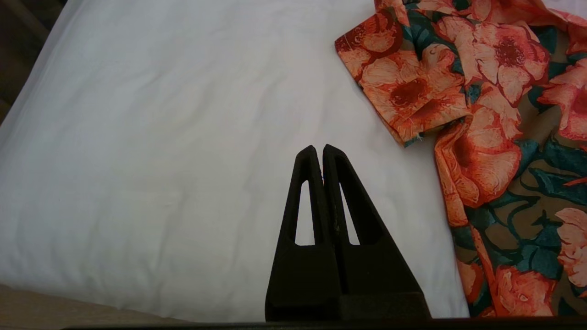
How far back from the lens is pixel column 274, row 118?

31.4 centimetres

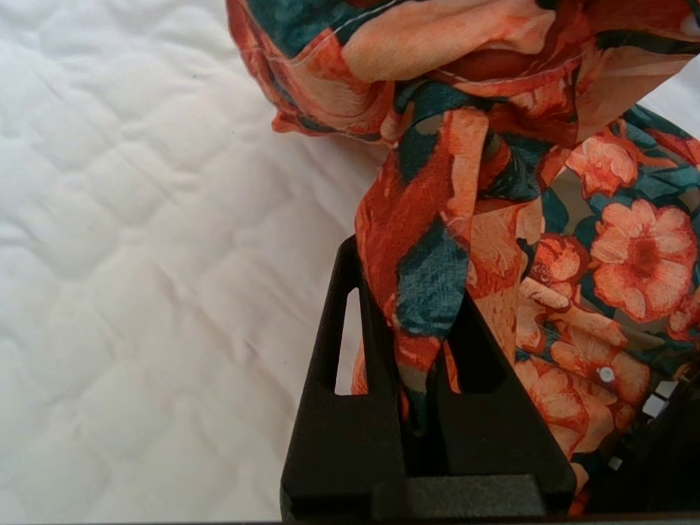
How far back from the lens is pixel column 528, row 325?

38.7 centimetres

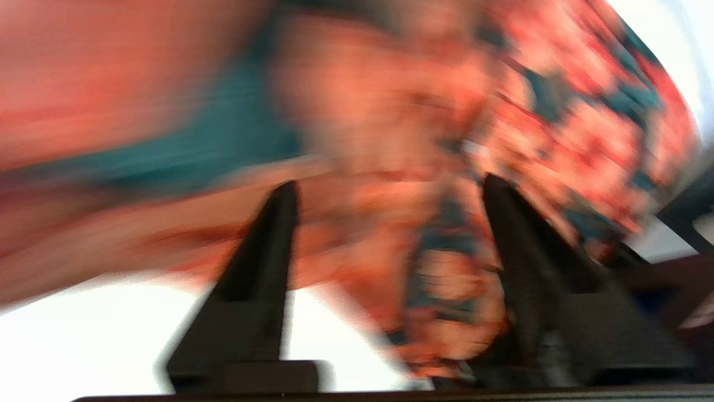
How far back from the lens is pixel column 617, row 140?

39.7 centimetres

